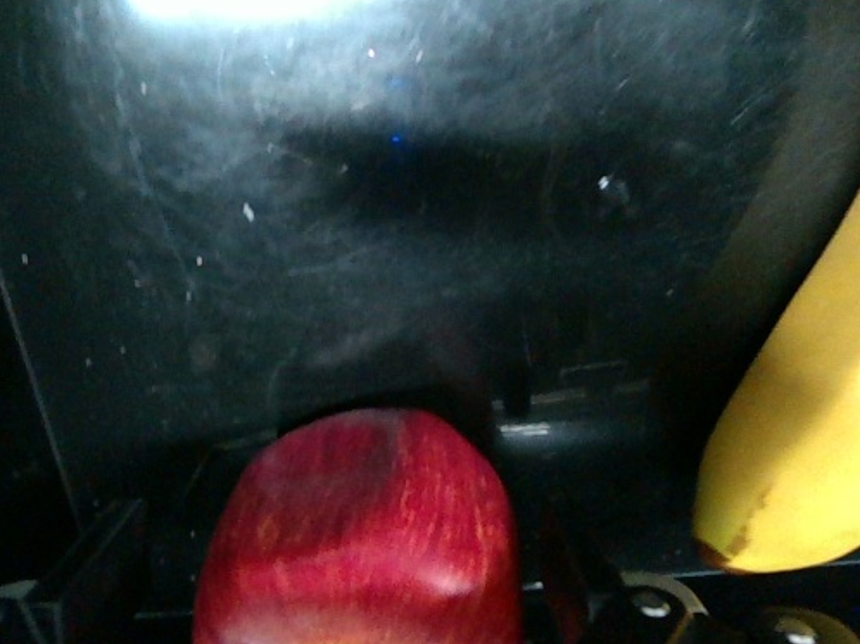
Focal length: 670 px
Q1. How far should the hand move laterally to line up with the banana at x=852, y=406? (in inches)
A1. Right: 4.0in.

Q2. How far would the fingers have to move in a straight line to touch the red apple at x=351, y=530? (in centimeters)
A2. 4.9cm.

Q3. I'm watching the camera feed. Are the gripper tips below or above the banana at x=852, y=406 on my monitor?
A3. Below.

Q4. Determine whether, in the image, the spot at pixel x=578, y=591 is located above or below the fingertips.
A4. Below.

